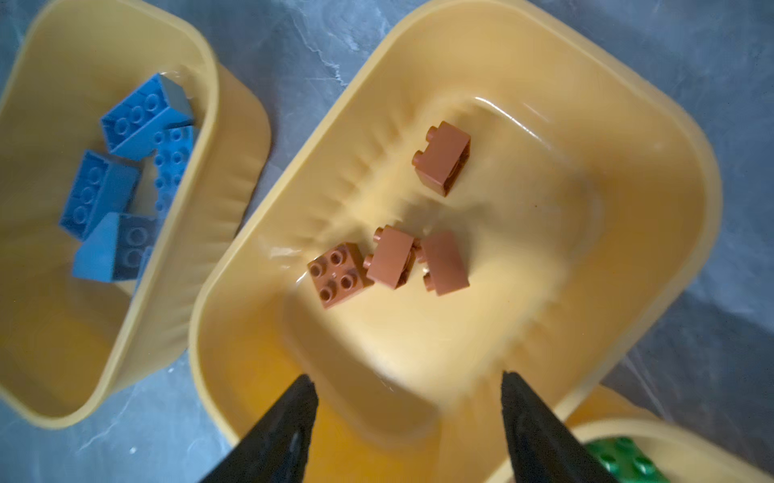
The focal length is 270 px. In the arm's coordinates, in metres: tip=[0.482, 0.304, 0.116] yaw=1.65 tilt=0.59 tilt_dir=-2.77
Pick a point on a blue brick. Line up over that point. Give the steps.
Blue brick: pixel (109, 257)
Going straight down, the gripper lands at: (426, 325)
Gap right in the picture ≈ -0.224 m
Gap up in the picture ≈ 0.043 m
Picture right, in the arm's axes = (cos(yaw), sin(yaw)) = (cos(1.65), sin(1.65)) = (-0.079, 0.997)
Picture up, in the arm's axes = (-sin(yaw), cos(yaw)) = (-0.997, -0.079)
Move = gap right × picture right + gap up × picture up = -0.224 × (-0.079, 0.997) + 0.043 × (-0.997, -0.079) = (-0.025, -0.227) m
Target = tip + move = (0.482, 0.304) + (-0.025, -0.227) = (0.457, 0.077) m
Length of the move = √((-0.025)² + (-0.227)²) = 0.228 m
Lined up already (within 0.02 m)? 0.228 ≥ 0.02, so no
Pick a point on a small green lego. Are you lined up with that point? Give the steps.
Small green lego: pixel (619, 455)
Going straight down, the gripper lands at: (426, 325)
Gap right in the picture ≈ 0.101 m
Gap up in the picture ≈ -0.054 m
Picture right, in the arm's axes = (cos(yaw), sin(yaw)) = (cos(1.65), sin(1.65)) = (-0.079, 0.997)
Picture up, in the arm's axes = (-sin(yaw), cos(yaw)) = (-0.997, -0.079)
Move = gap right × picture right + gap up × picture up = 0.101 × (-0.079, 0.997) + (-0.054) × (-0.997, -0.079) = (0.046, 0.105) m
Target = tip + move = (0.482, 0.304) + (0.046, 0.105) = (0.528, 0.409) m
Length of the move = √(0.046² + 0.105²) = 0.115 m
Lined up (within 0.02 m)? 0.115 ≥ 0.02, so no
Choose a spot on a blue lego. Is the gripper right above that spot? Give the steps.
Blue lego: pixel (154, 109)
Going straight down, the gripper lands at: (426, 325)
Gap right in the picture ≈ -0.202 m
Gap up in the picture ≈ 0.147 m
Picture right, in the arm's axes = (cos(yaw), sin(yaw)) = (cos(1.65), sin(1.65)) = (-0.079, 0.997)
Picture up, in the arm's axes = (-sin(yaw), cos(yaw)) = (-0.997, -0.079)
Move = gap right × picture right + gap up × picture up = -0.202 × (-0.079, 0.997) + 0.147 × (-0.997, -0.079) = (-0.131, -0.213) m
Target = tip + move = (0.482, 0.304) + (-0.131, -0.213) = (0.351, 0.091) m
Length of the move = √((-0.131)² + (-0.213)²) = 0.250 m
Lined up (within 0.02 m)? 0.250 ≥ 0.02, so no
